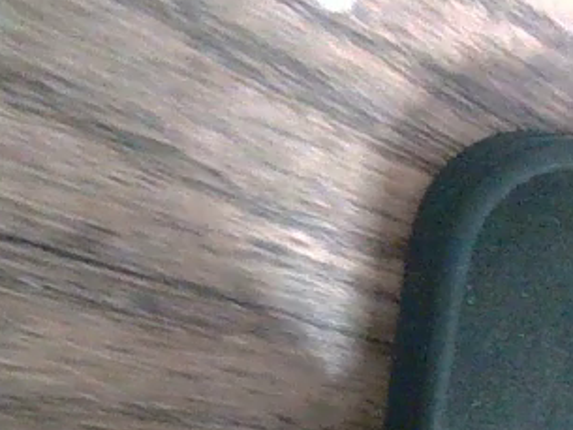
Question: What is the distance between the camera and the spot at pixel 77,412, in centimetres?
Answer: 7.5 cm.

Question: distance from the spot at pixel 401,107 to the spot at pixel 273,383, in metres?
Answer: 0.034 m.

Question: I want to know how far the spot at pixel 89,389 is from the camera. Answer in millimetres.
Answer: 75 mm.

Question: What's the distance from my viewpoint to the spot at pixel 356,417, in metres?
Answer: 0.089 m.

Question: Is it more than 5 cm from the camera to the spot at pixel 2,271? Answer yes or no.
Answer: Yes.

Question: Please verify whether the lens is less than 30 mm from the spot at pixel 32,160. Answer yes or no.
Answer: No.

